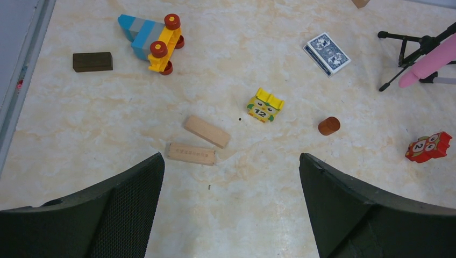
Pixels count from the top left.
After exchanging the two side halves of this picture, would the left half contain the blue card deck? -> yes
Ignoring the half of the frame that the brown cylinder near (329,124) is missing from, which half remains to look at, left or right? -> right
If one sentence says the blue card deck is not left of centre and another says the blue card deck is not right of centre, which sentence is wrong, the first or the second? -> the second
